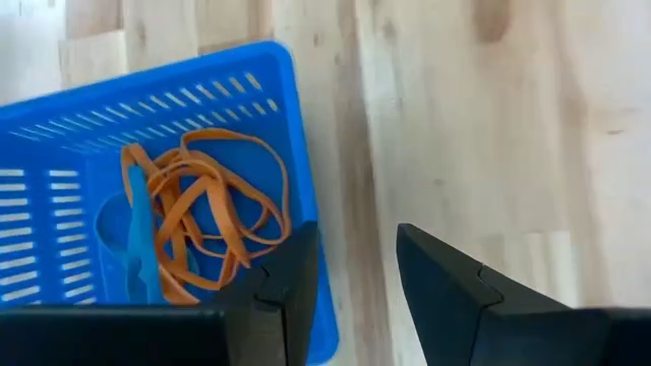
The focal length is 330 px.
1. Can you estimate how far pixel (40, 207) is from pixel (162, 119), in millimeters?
78 millimeters
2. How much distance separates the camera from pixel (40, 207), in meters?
0.162 meters
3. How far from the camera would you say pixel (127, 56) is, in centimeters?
18.7 centimeters
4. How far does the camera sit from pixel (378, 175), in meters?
0.166 meters
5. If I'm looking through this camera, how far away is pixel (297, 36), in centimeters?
17.3 centimeters
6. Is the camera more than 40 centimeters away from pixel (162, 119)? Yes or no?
No
